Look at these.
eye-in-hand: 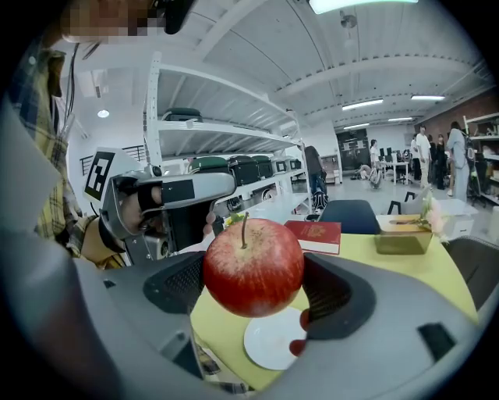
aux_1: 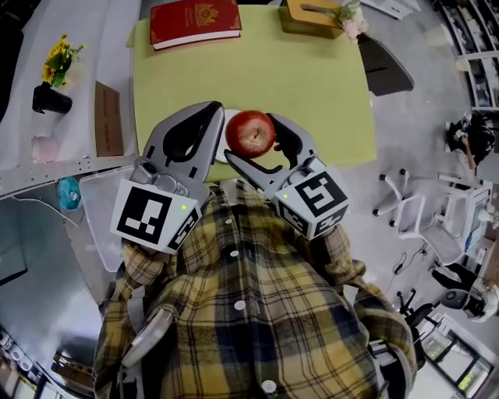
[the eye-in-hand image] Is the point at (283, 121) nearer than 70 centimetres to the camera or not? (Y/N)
N.
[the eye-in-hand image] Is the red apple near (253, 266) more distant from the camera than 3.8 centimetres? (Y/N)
Y.
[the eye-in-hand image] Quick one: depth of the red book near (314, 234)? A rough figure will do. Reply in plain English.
I'd estimate 45 centimetres.
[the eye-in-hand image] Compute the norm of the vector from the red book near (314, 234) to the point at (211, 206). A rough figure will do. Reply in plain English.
roughly 46 centimetres
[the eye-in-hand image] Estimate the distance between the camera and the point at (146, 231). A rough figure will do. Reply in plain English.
Estimated at 11 centimetres.
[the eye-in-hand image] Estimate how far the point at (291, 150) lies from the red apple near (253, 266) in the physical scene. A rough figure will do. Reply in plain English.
I get 577 centimetres.
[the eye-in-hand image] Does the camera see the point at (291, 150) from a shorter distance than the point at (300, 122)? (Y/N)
N.
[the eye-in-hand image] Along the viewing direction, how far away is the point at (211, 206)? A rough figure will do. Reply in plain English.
Roughly 15 centimetres from the viewpoint.
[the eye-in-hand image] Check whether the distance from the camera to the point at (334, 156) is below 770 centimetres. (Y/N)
Y.
